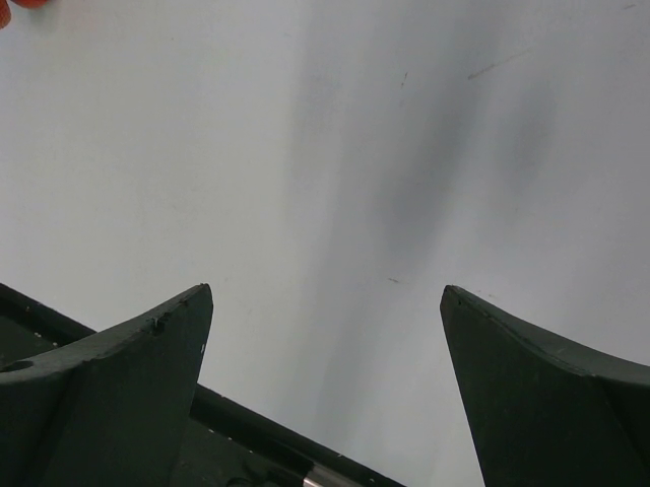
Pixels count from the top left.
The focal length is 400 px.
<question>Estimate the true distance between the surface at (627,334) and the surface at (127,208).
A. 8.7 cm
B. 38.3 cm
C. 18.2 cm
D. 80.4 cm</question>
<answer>B</answer>
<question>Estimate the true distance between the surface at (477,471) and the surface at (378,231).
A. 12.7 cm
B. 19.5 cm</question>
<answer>B</answer>
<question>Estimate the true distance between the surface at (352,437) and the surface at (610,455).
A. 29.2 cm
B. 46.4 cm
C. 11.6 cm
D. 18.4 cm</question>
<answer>A</answer>
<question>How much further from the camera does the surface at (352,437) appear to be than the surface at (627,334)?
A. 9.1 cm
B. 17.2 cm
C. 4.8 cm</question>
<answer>A</answer>
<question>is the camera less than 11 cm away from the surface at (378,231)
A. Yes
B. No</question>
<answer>B</answer>
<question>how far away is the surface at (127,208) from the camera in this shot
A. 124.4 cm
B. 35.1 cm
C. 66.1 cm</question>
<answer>B</answer>
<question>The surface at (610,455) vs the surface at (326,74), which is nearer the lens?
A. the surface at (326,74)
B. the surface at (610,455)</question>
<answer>B</answer>
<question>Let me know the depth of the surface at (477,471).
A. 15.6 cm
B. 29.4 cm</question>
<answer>B</answer>
